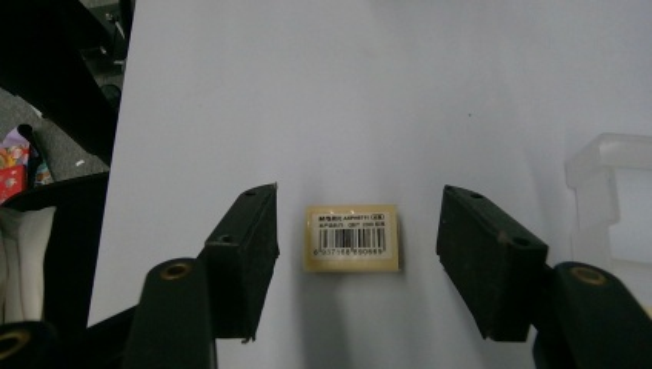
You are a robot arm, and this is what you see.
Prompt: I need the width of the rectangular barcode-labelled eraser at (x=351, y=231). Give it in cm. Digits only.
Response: 3.1

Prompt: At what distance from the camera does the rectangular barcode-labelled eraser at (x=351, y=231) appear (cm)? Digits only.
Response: 11.6

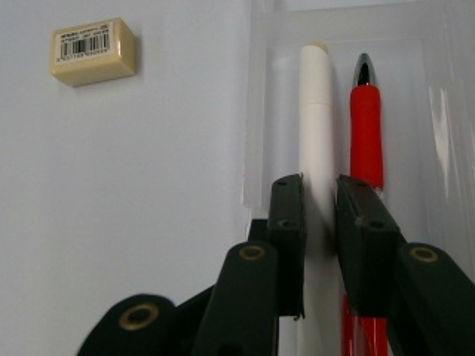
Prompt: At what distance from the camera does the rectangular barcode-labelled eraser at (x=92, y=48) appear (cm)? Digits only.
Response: 13.8

